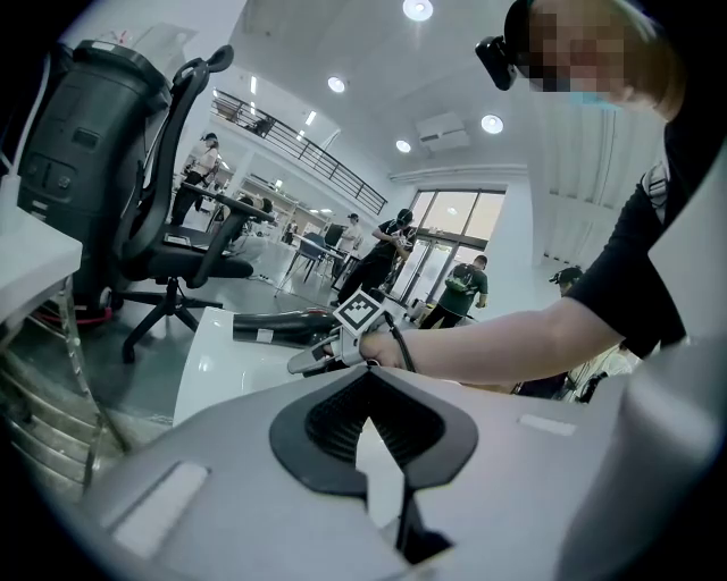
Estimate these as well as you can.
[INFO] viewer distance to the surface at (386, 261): 202.5cm.
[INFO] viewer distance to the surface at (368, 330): 27.2cm.
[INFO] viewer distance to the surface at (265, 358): 26.4cm.
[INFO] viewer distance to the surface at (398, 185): 617.2cm.
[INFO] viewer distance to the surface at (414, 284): 502.8cm.
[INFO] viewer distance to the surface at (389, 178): 594.1cm.
